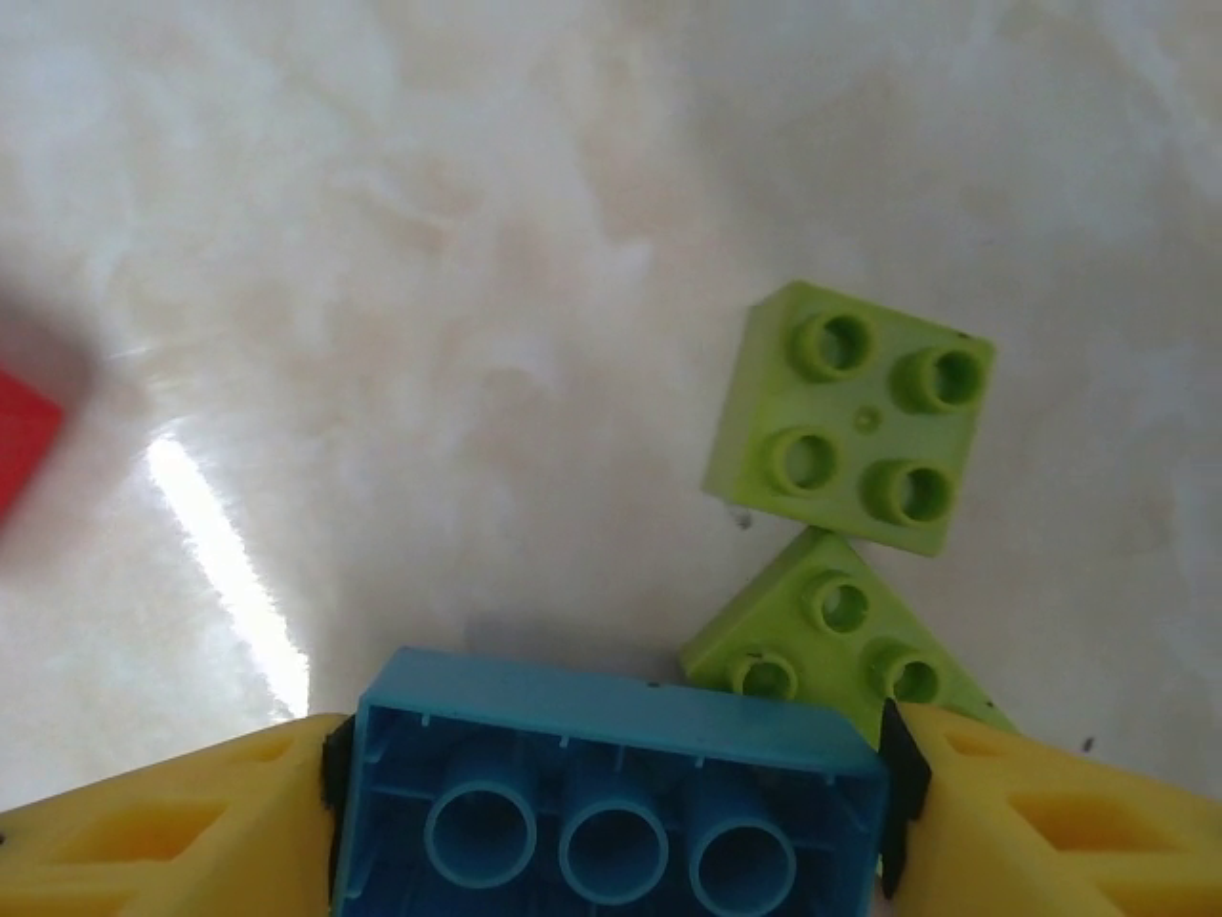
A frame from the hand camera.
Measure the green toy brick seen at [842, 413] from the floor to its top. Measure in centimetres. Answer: 2.0
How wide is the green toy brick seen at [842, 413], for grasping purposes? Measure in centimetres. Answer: 3.5
